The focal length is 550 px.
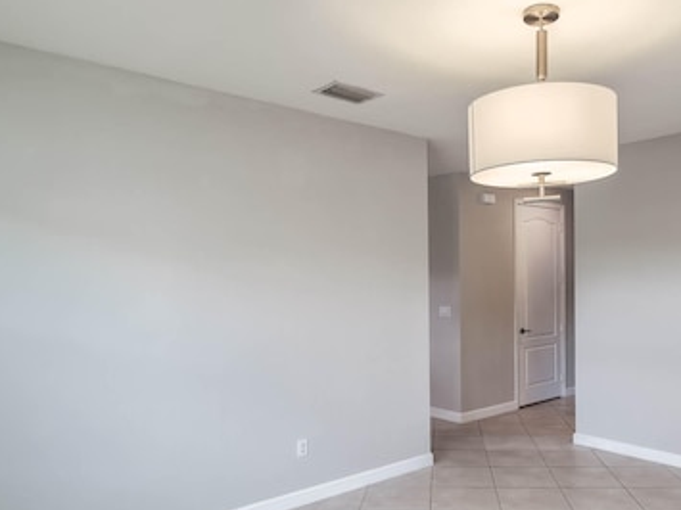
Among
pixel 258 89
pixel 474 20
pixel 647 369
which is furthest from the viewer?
pixel 647 369

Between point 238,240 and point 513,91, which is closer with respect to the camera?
point 513,91

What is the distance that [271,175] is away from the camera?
3.52 meters

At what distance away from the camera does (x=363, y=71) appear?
2961mm

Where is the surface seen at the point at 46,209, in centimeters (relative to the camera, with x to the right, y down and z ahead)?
(-138, -20, 284)

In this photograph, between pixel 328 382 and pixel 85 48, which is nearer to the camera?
pixel 85 48

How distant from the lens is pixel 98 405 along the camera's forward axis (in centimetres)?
291

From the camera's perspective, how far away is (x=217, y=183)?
10.9 ft

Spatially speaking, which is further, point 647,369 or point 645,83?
point 647,369

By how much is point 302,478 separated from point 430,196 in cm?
327

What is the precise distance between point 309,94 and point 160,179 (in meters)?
0.98

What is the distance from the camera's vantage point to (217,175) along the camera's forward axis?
332cm

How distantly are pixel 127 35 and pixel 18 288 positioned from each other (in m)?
1.27

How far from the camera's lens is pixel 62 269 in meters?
2.86

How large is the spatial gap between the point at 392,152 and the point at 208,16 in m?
1.93

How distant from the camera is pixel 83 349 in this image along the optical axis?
9.47 feet

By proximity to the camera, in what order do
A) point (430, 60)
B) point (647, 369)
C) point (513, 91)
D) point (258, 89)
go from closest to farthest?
point (513, 91) → point (430, 60) → point (258, 89) → point (647, 369)

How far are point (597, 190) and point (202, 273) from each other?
128 inches

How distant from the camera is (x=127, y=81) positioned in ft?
10.1

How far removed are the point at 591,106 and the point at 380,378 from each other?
2.64m

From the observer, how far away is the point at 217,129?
10.9 feet

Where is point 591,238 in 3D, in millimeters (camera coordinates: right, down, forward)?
(2163, -136, 4460)

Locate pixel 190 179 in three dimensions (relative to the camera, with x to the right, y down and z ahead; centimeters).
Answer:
(-81, -41, 323)
